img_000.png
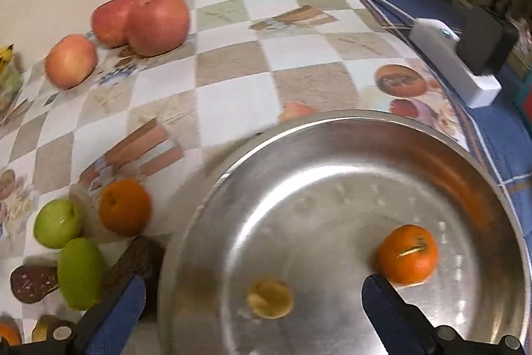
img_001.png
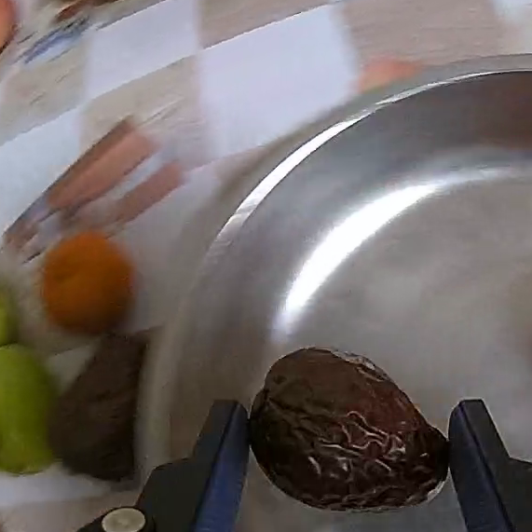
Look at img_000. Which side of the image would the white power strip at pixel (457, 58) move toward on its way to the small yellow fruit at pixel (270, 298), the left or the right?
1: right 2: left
2
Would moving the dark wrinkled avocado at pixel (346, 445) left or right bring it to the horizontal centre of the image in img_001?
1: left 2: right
1
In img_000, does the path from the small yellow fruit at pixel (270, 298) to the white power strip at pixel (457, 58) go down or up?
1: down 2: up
2
